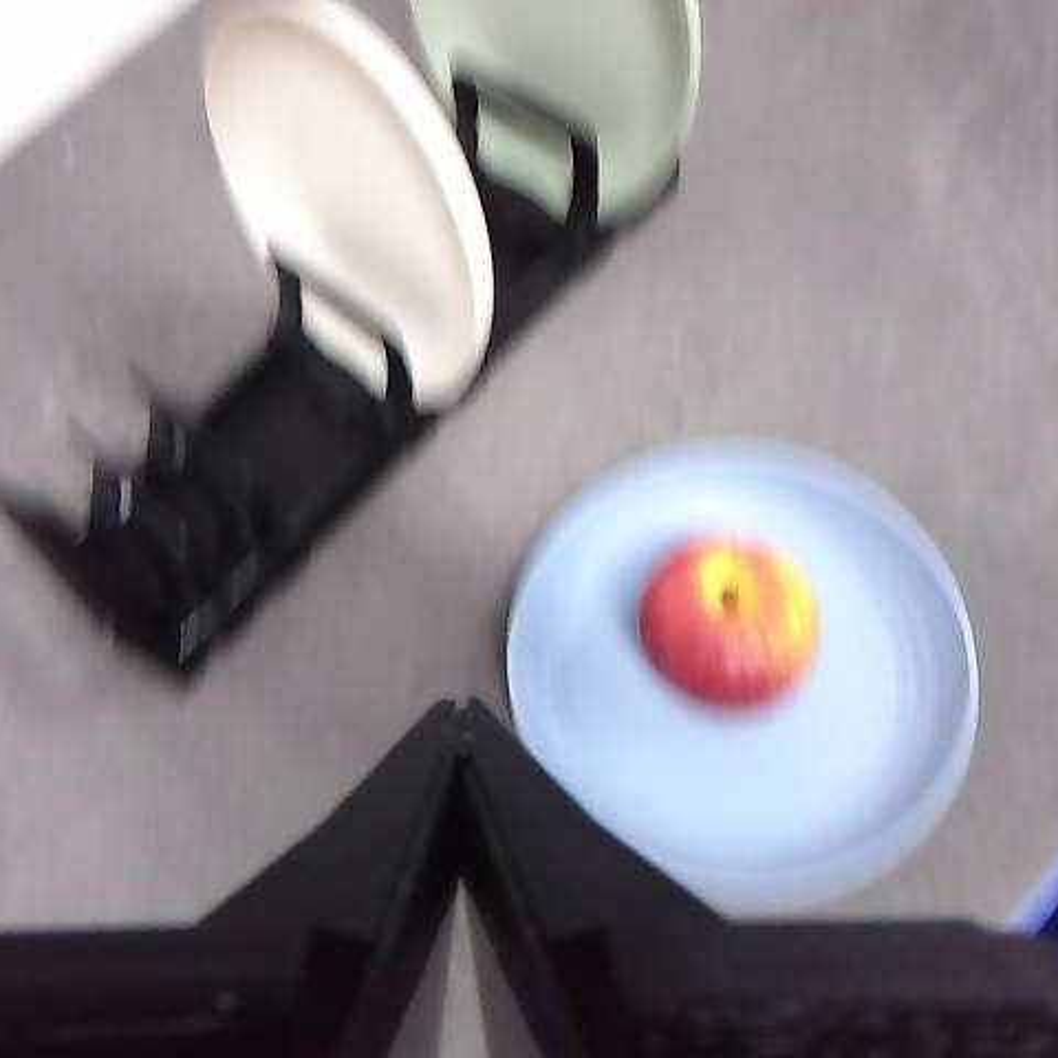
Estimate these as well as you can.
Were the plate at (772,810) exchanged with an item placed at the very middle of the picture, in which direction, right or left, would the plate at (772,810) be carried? left
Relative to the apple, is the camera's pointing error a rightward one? no
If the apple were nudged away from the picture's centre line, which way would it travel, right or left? right
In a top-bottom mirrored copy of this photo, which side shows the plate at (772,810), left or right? right
